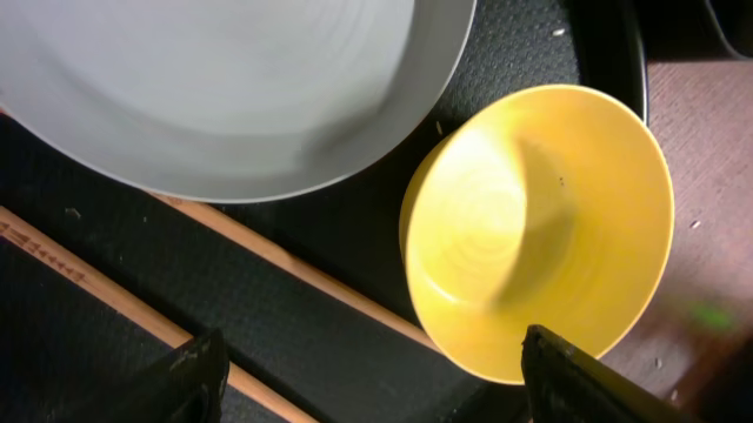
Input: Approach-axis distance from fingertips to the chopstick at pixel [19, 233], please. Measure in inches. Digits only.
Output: 2.1
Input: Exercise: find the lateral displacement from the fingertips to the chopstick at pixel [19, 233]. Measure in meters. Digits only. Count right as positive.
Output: -0.134
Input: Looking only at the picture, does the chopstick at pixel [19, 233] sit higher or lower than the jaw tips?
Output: higher
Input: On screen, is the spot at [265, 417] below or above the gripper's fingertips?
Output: below
